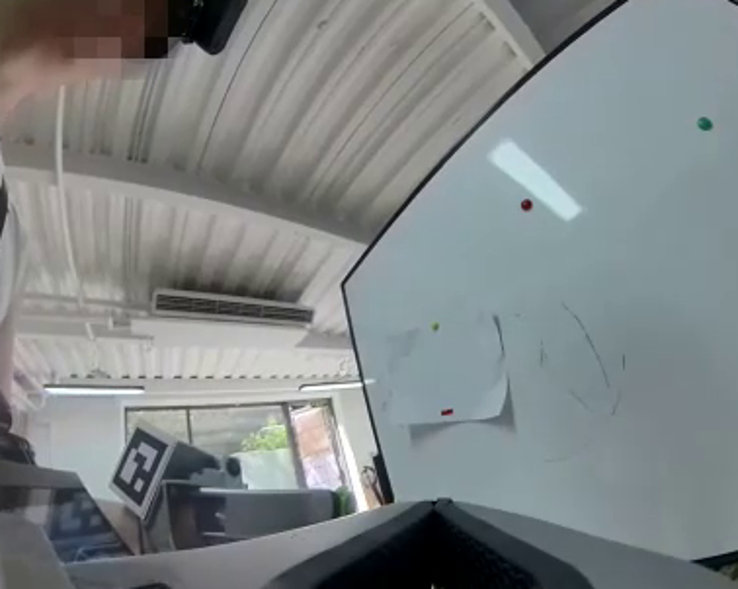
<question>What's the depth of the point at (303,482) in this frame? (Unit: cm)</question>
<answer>Around 456.4cm</answer>
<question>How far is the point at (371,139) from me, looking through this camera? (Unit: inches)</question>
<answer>Around 77.3in</answer>
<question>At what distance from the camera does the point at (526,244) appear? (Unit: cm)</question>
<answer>Around 48.2cm</answer>
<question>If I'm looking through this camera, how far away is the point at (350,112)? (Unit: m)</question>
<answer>Around 1.785m</answer>
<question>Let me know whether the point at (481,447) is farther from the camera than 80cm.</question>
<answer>No</answer>
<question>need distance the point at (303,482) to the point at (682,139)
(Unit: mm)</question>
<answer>Around 5749mm</answer>
